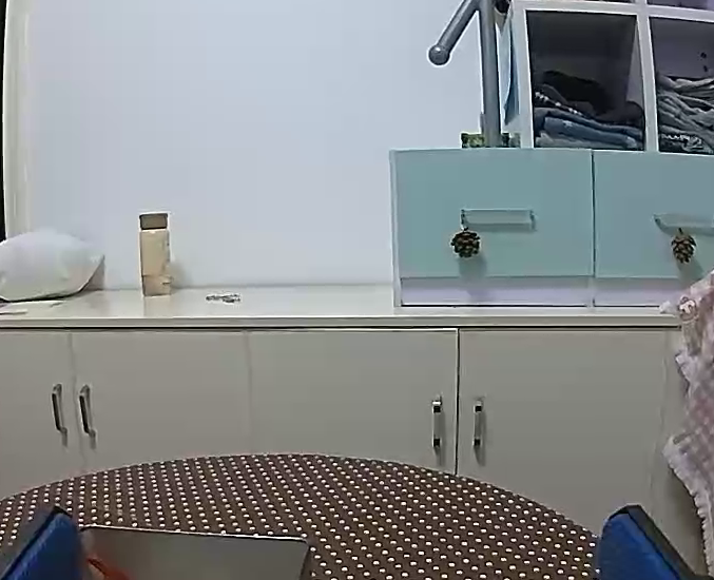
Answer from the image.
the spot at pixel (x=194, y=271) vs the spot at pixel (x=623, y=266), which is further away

the spot at pixel (x=194, y=271)

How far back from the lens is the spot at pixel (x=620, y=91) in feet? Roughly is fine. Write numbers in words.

four feet

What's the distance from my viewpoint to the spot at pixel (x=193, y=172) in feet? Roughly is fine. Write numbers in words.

five feet

